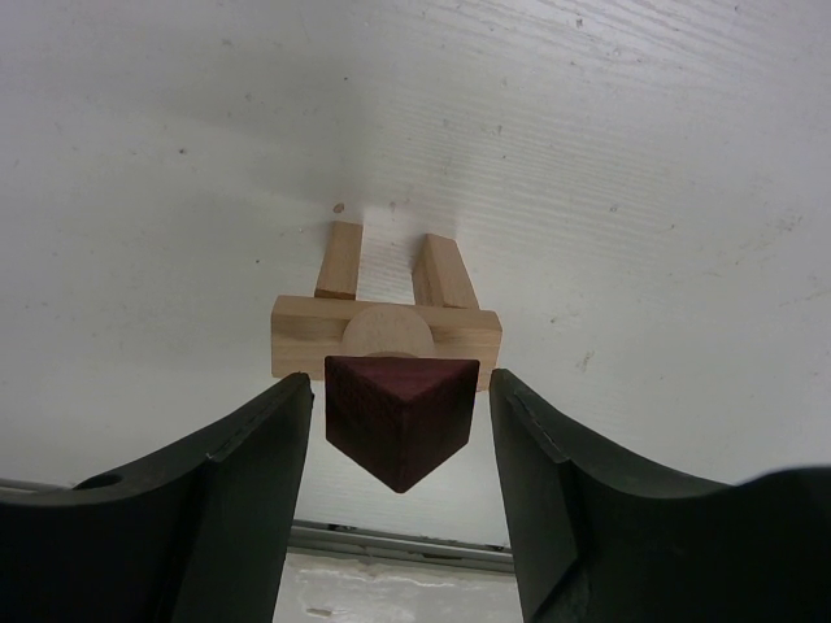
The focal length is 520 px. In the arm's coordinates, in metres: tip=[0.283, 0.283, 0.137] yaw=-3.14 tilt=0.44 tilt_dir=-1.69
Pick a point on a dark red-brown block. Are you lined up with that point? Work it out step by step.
Dark red-brown block: pixel (399, 412)
Going straight down, the gripper lands at: (400, 381)
Gap right in the image ≈ 0.000 m
Gap up in the image ≈ 0.007 m, ignoring height (the point only appears below the landing spot because of the viewpoint)
Image right, in the arm's axes = (cos(yaw), sin(yaw)) = (cos(-3.14), sin(-3.14)) = (-1.000, -0.002)
Image up, in the arm's axes = (-sin(yaw), cos(yaw)) = (0.002, -1.000)
Move = gap right × image right + gap up × image up = 0.000 × (-1.000, -0.002) + 0.007 × (0.002, -1.000) = (0.000, -0.007) m
Target = tip + move = (0.283, 0.283) + (0.000, -0.007) = (0.283, 0.276) m
Distance to move = √(0.000² + (-0.007)²) = 0.007 m
Lined up (within 0.02 m)? 0.007 < 0.02, so yes
